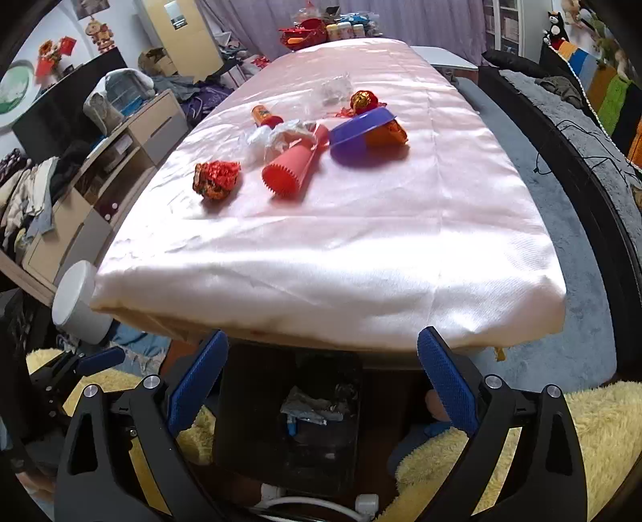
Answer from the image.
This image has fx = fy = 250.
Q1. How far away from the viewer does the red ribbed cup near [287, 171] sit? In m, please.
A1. 0.192 metres.

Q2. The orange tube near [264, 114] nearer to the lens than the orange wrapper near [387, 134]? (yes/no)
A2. No.

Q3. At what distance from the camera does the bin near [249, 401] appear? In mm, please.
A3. 402 millimetres.

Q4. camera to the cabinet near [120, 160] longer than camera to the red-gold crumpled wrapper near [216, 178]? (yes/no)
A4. Yes.

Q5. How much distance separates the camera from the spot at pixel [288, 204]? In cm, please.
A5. 21.3 centimetres.

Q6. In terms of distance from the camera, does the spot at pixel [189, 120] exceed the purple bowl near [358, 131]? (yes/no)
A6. Yes.

